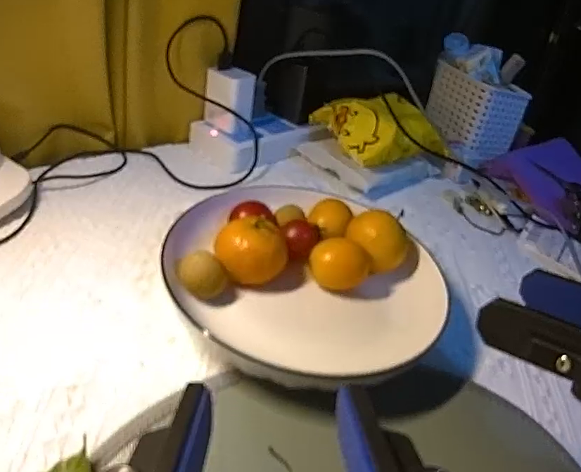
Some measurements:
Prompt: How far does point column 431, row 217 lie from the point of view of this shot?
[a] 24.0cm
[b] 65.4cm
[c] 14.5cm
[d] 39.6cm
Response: d

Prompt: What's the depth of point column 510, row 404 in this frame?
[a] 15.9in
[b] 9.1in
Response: b

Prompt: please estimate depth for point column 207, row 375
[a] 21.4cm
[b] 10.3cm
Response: a

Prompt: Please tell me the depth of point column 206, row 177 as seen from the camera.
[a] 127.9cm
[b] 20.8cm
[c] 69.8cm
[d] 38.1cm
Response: d

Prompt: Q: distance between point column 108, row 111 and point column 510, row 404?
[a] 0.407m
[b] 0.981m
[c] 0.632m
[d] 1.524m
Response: a

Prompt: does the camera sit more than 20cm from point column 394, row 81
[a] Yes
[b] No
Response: a

